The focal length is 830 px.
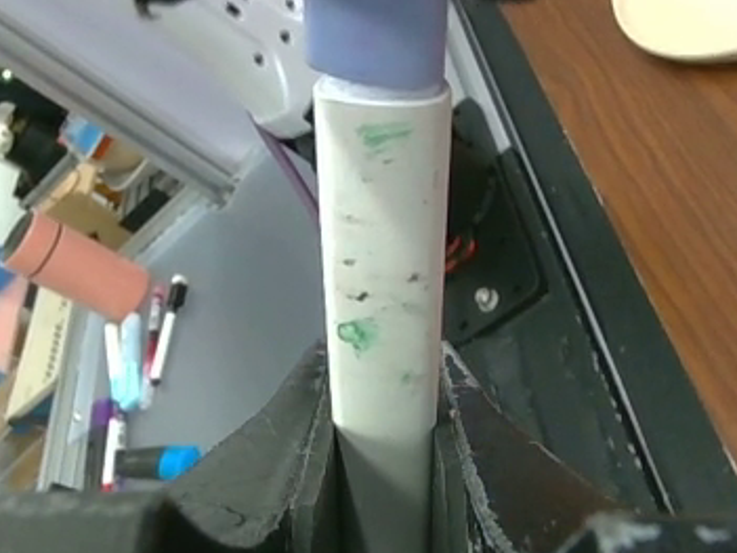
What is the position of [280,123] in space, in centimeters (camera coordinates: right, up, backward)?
(-4.5, 8.0, -43.0)

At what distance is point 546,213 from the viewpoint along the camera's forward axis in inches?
19.78

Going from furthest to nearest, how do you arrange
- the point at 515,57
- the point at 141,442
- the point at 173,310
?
the point at 173,310, the point at 141,442, the point at 515,57

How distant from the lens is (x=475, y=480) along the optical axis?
8.5 cm

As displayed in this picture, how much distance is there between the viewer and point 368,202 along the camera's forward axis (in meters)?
0.08

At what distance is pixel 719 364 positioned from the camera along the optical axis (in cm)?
37.3

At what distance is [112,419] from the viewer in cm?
75.9

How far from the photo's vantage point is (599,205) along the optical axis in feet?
1.55

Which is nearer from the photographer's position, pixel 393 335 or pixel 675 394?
pixel 393 335

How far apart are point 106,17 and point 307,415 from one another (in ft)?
2.33

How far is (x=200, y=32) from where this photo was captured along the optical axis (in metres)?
0.41

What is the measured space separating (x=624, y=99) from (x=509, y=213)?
0.10 metres

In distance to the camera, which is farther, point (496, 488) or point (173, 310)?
point (173, 310)

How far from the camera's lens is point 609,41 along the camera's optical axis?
53.4cm

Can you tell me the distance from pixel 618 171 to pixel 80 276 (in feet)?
1.82

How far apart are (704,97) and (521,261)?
13.8cm

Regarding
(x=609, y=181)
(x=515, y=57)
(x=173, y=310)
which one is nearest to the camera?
(x=609, y=181)

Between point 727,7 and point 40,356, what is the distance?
208.9 centimetres

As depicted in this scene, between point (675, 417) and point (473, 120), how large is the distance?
0.29 m

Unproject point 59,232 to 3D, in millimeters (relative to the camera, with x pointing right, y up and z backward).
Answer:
(-300, 43, -813)

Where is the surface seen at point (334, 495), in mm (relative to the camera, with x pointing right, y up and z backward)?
(-4, -26, -99)

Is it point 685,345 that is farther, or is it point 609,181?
point 609,181

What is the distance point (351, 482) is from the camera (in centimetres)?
10.5
